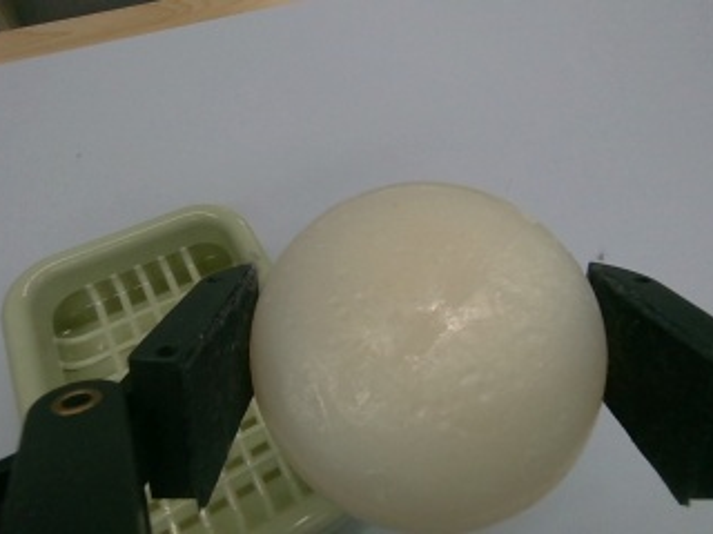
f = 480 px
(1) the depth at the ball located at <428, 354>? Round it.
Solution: roughly 7 cm
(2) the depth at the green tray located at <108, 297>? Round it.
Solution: roughly 18 cm
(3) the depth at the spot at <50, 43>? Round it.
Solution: roughly 29 cm
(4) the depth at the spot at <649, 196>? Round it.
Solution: roughly 24 cm
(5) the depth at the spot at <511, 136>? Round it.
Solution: roughly 26 cm
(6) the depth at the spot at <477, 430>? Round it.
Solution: roughly 7 cm
